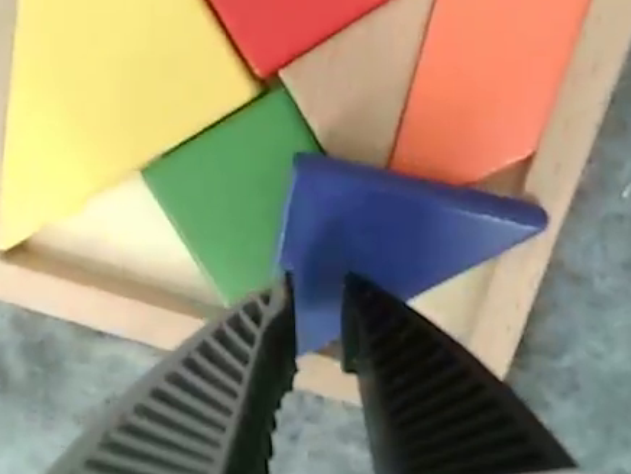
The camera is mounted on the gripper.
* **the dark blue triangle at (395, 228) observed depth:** 11.6 cm
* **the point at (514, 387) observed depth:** 13.4 cm
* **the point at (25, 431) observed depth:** 15.9 cm
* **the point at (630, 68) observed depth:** 10.8 cm
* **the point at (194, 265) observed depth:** 13.5 cm
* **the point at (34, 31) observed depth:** 11.6 cm
